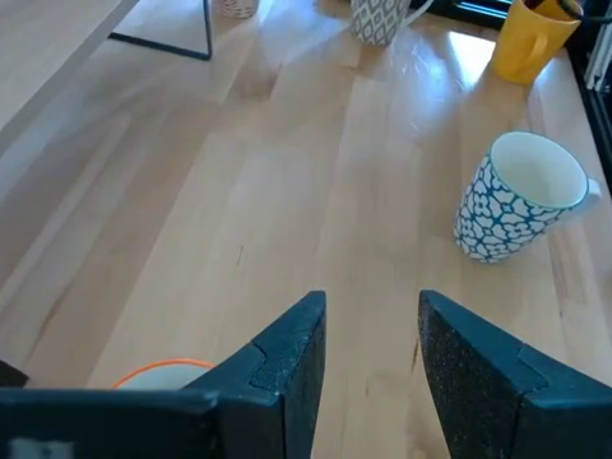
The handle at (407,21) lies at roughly 23 inches from the camera.
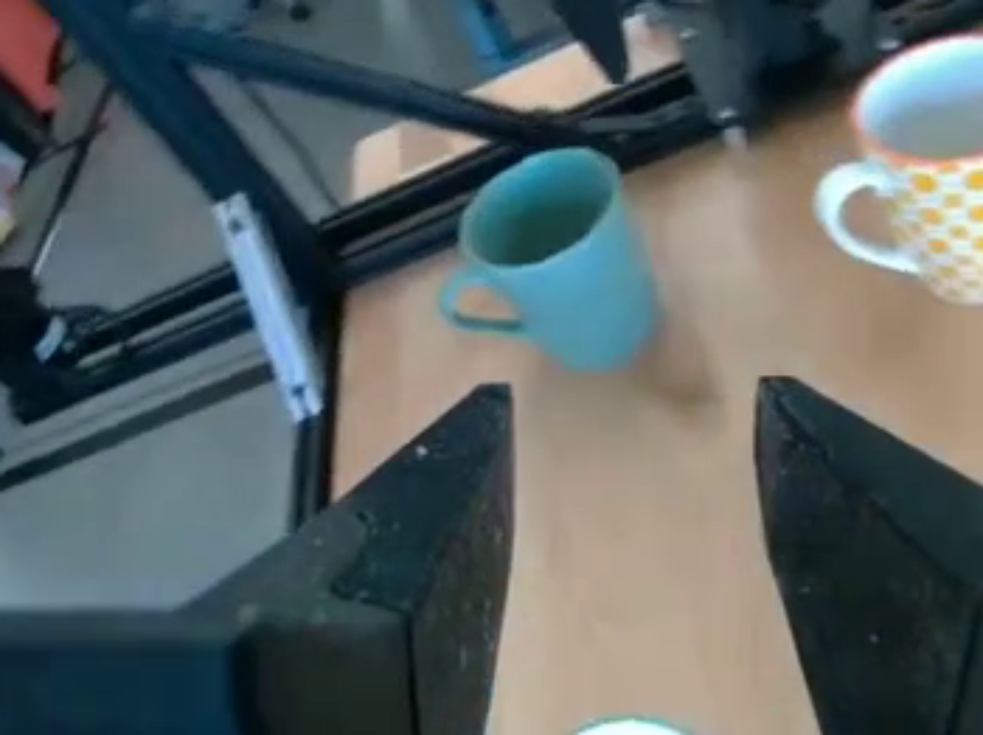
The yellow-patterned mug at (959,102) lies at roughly 16 inches from the camera.
